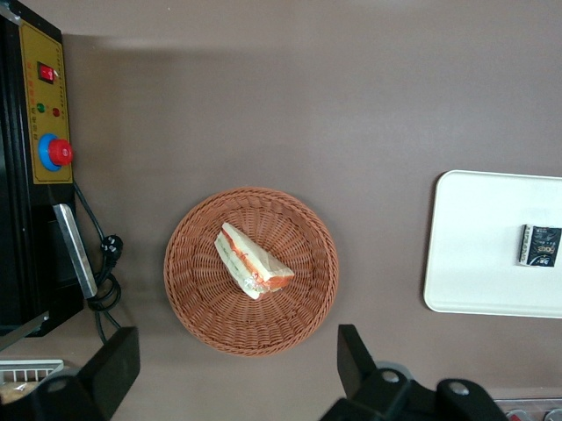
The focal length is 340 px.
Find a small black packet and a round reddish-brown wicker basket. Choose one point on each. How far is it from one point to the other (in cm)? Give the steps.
Small black packet: pixel (538, 246), depth ≈ 61.8 cm
Round reddish-brown wicker basket: pixel (192, 290), depth ≈ 60.8 cm
Difference across the image ≈ 63.3 cm
Depth difference = 61.8 - 60.8 = 1.0 cm
Straight-line distance = sqrt(difference across the image^2 + depth difference^2) = sqrt(63.3^2 + 1.0^2) = 63.3 cm
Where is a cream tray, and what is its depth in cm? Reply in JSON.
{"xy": [475, 254], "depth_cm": 63.5}
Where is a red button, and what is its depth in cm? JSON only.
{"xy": [61, 153], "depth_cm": 53.1}
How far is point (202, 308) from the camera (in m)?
0.61
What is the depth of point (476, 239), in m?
0.63
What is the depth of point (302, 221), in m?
0.58
